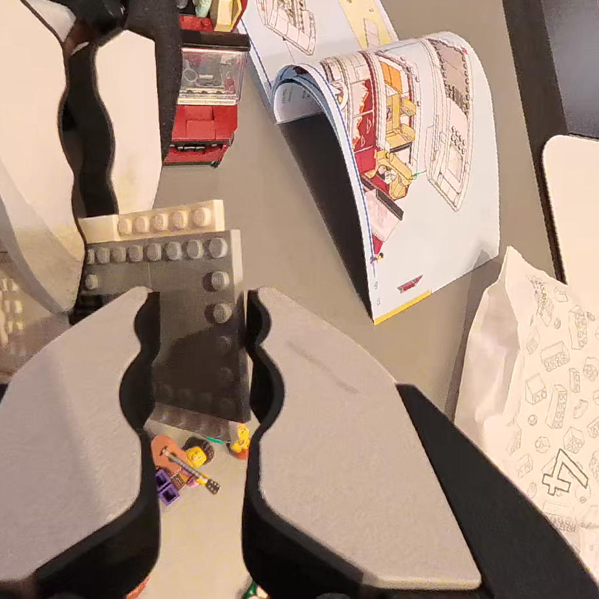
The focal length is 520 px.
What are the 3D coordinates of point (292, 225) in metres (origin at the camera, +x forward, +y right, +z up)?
(0.324, -0.009, 0.044)

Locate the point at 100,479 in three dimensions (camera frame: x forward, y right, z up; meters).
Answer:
(0.070, -0.029, -0.026)

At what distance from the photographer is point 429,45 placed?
1.153 feet

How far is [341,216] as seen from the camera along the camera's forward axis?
0.345m

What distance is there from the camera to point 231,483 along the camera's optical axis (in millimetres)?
265

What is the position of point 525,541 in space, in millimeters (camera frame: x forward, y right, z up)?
(73, 28, -32)

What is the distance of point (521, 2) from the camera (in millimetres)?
495

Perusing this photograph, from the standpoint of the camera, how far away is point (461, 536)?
0.072 meters

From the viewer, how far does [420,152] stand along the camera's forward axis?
33.4 centimetres

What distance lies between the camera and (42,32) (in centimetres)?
14.3

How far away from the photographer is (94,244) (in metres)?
0.153

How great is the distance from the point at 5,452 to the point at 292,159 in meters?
0.290

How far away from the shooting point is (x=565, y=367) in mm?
393
